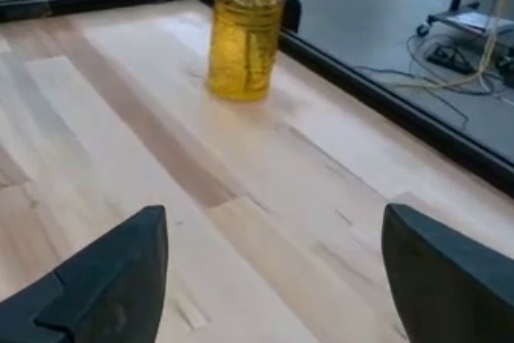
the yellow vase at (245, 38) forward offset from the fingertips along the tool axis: 36.4 cm
